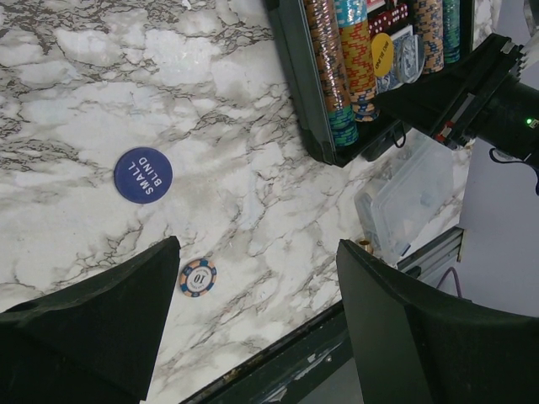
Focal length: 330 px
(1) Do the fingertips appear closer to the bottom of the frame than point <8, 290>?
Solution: No
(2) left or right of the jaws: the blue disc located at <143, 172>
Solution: Left
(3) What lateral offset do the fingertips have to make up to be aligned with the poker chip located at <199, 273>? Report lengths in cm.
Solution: Left by 6.7 cm
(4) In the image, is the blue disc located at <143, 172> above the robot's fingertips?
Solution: Yes
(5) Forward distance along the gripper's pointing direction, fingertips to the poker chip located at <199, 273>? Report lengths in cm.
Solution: 8.0 cm
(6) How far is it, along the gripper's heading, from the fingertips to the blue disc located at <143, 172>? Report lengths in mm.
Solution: 115 mm
